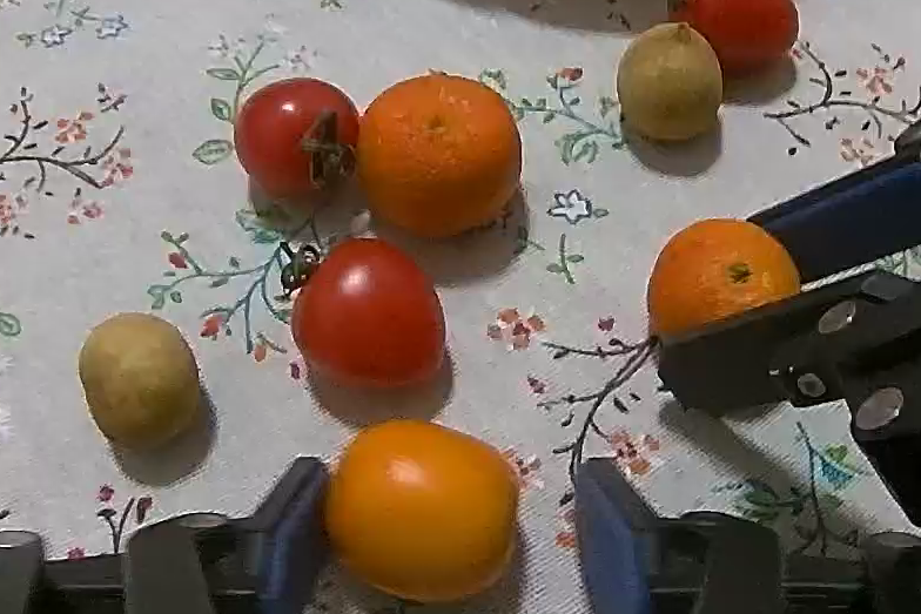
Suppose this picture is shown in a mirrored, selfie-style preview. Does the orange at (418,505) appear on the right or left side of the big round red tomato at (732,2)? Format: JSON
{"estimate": "right"}
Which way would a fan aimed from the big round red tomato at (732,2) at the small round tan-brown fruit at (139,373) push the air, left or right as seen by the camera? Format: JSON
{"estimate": "left"}
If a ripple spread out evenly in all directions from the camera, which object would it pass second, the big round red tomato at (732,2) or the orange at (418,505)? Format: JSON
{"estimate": "the big round red tomato"}
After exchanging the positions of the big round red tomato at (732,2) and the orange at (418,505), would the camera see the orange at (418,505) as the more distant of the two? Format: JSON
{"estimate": "yes"}
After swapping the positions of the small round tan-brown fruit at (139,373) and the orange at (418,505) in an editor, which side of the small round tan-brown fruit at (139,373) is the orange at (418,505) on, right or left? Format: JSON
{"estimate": "left"}
